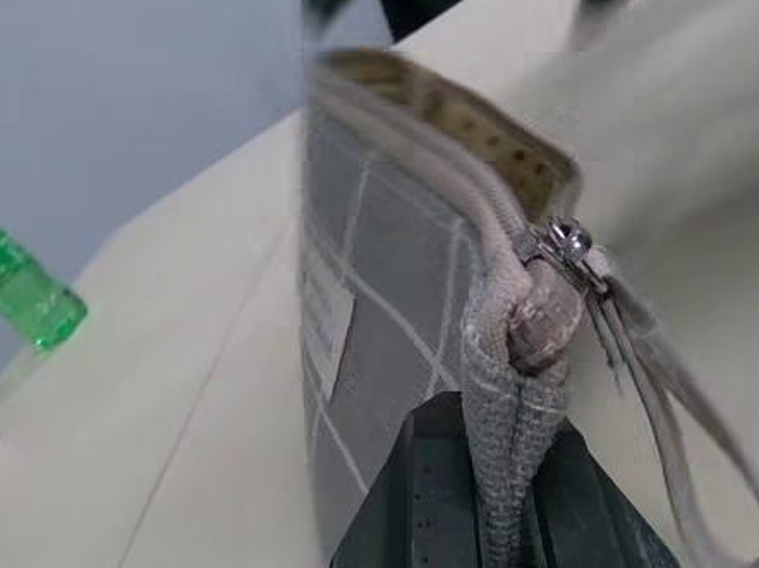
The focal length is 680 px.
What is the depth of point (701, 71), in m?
0.278
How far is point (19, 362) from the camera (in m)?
0.662
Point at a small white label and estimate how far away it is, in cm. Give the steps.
Pixel: (328, 301)
Opposite edges: (327, 265), (327, 400)
Span in pixels = 400 - 265 = 135 px
Actual span ≈ 3.4 cm
Distance = focal length · actual span / span in pixels = 680 · 3.4 / 135 = 17.1 cm
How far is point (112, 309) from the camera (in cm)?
59.6
